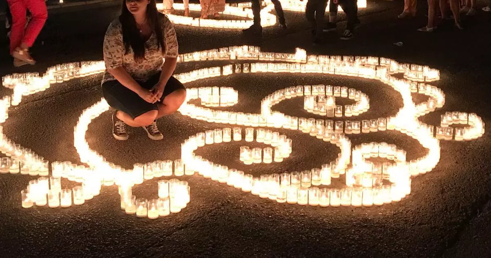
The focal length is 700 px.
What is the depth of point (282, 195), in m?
6.320
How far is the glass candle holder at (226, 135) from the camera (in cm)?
784.4
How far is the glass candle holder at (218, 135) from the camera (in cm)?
781.2
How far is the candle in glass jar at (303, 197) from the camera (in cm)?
627.0
